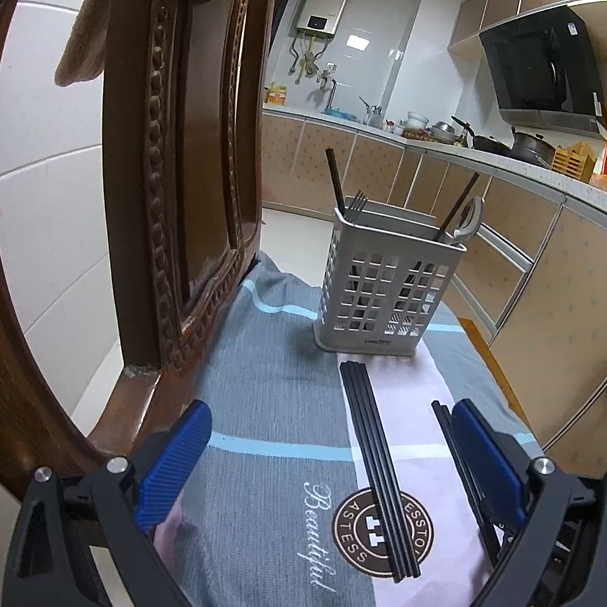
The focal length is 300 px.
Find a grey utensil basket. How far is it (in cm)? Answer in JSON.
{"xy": [388, 277], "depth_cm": 31.5}
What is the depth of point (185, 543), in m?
0.14
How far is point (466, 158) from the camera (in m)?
1.12
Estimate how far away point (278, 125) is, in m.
1.82
